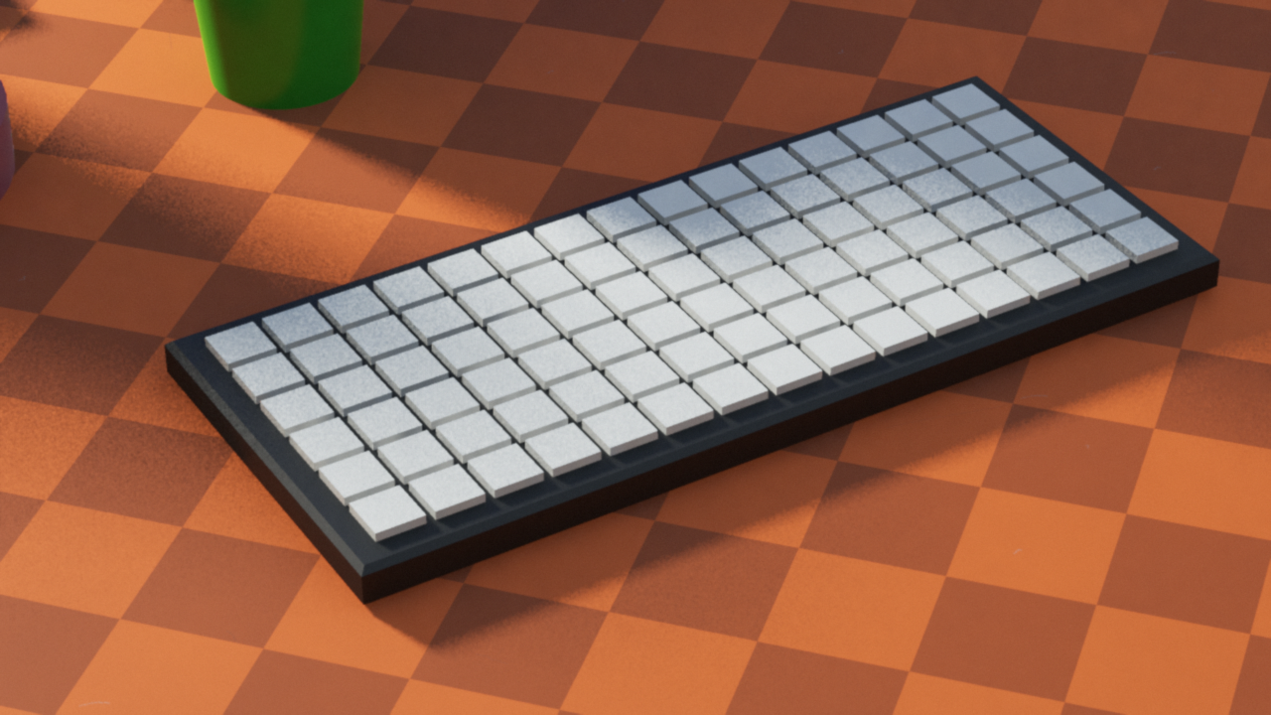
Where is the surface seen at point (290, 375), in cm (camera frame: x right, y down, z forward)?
(-10.2, 0.5, 104.0)

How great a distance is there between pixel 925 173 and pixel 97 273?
0.876 ft

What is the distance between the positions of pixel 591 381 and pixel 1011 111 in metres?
0.208

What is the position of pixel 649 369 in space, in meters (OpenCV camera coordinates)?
(0.004, 0.004, 1.041)

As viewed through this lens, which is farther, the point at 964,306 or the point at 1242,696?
the point at 964,306

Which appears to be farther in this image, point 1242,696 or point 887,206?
point 887,206

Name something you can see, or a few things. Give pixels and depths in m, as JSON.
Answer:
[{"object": "keyboard", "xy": [675, 331], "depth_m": 1.058}]

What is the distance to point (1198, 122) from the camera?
3.887 feet

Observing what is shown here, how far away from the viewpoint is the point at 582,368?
41.04 inches

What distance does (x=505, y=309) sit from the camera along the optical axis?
1.068 metres

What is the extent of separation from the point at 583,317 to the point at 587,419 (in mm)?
52

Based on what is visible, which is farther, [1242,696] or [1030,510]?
[1030,510]

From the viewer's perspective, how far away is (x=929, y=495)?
1.019m

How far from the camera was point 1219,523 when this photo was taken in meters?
1.007

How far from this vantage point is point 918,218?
1107mm

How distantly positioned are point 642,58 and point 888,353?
212mm

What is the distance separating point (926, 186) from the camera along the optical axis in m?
1.122

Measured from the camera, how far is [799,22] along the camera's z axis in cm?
124.1
